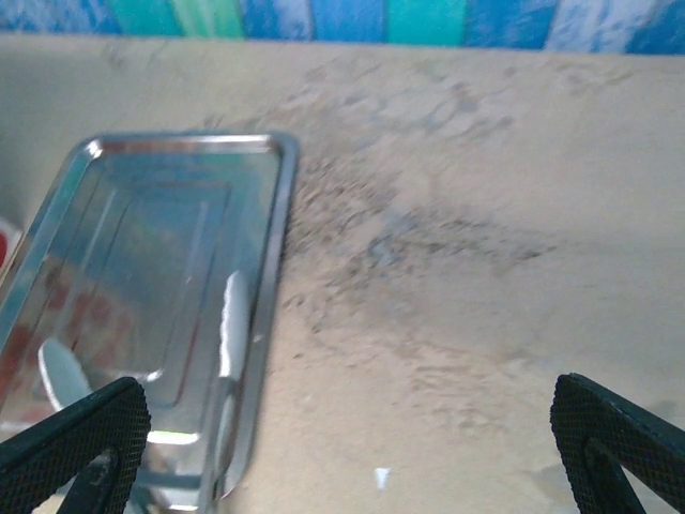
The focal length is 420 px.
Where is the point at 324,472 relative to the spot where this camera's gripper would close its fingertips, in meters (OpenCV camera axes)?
(-0.014, 0.122, 0.201)

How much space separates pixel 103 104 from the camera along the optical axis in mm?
511

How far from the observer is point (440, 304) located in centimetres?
34.9

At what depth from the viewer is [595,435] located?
0.256 ft

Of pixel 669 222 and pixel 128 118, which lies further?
pixel 128 118

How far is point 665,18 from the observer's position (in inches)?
17.50

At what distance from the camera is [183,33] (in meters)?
0.575

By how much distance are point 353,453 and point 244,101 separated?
1.292 feet

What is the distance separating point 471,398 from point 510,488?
6.2 cm

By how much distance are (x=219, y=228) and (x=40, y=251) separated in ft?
0.597

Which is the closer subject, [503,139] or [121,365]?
[121,365]

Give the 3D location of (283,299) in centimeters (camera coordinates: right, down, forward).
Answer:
(-5.2, 3.9, 36.4)

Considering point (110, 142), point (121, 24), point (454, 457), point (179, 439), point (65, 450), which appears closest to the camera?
point (65, 450)

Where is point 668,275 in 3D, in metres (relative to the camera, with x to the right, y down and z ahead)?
(0.268, 0.017, 0.341)

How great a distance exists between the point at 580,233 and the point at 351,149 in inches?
9.12

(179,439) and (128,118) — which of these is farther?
(128,118)

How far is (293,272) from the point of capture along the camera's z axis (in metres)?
0.376

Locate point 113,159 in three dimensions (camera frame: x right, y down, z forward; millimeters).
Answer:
(-255, -106, 464)

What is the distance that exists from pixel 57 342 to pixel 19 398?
5.0cm

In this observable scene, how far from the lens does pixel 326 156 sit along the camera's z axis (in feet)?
1.433

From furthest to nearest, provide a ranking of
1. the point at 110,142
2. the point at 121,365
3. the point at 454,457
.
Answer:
the point at 110,142 > the point at 121,365 > the point at 454,457

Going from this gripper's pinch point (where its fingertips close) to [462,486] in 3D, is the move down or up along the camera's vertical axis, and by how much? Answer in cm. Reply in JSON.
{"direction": "down", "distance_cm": 12.6}

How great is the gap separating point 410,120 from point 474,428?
0.310 m

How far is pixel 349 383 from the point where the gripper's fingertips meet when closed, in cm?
23.9

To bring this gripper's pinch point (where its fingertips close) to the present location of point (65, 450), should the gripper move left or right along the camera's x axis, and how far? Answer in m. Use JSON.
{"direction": "left", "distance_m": 0.048}

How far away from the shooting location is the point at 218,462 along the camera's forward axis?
302 millimetres

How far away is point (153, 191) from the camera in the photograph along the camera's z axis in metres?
0.436
